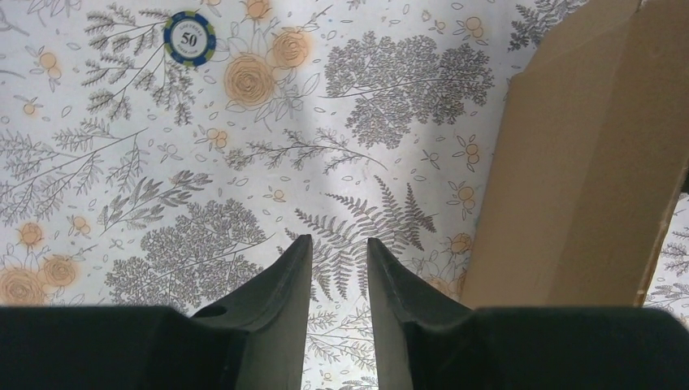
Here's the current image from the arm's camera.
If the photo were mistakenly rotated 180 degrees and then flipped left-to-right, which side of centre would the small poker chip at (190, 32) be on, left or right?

left

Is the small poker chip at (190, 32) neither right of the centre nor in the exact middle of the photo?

yes

